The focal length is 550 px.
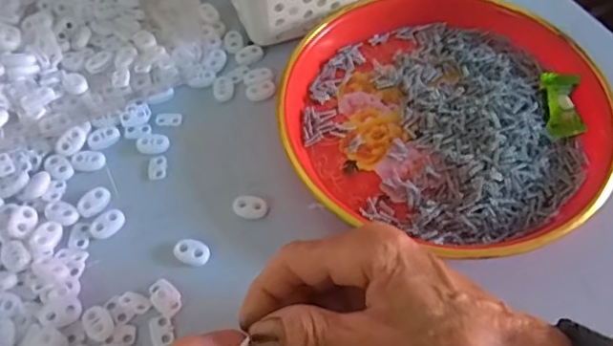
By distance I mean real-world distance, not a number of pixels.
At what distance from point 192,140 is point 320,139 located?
0.090m

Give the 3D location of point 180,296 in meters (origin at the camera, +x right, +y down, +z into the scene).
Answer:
(-0.073, 0.072, 0.320)

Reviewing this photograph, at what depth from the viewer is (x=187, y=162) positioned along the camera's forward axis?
0.375 meters

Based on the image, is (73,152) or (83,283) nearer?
(83,283)

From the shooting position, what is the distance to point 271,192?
0.363 meters

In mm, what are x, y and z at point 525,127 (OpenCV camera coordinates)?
(146, -30, 366)

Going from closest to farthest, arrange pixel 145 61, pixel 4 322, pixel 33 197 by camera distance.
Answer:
pixel 4 322 → pixel 33 197 → pixel 145 61

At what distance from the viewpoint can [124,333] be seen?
0.309m

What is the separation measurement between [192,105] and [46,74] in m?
0.108

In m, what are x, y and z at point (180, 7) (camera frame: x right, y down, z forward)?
(-0.101, -0.133, 0.441)

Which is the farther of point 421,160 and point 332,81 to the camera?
point 332,81

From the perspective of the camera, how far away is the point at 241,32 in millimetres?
435

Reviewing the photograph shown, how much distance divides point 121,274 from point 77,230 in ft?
0.143

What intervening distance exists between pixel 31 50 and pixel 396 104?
267mm

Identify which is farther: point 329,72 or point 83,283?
point 329,72

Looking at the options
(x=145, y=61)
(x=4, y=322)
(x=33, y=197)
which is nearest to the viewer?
(x=4, y=322)

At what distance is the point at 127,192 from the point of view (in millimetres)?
359

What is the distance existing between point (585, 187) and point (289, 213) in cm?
18.6

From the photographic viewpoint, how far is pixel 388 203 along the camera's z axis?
35.0 cm

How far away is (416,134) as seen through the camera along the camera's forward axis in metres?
0.378

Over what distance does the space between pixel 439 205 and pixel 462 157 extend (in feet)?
0.133

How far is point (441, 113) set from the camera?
384 millimetres

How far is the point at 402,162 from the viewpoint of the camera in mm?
368
